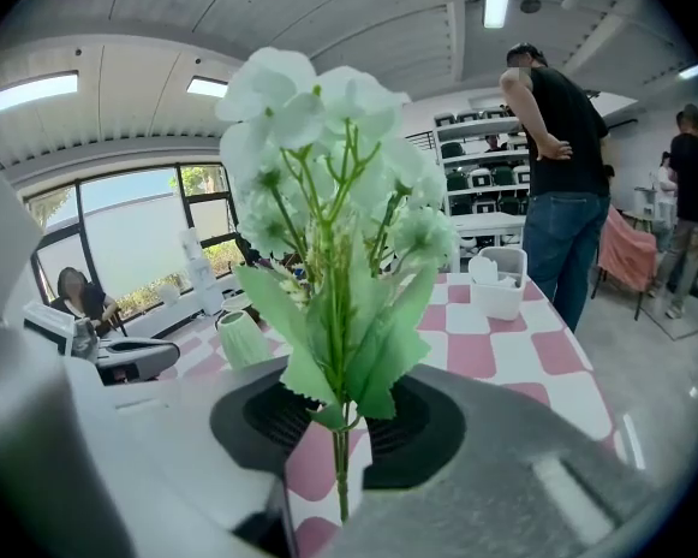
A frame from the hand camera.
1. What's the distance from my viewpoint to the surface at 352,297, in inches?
3.4 inches, roughly.
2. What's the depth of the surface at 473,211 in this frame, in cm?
205.9 centimetres from the camera.
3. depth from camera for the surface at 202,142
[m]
About 1.960 metres from the camera.
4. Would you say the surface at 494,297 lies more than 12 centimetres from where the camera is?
Yes.
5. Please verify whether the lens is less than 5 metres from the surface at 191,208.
Yes.
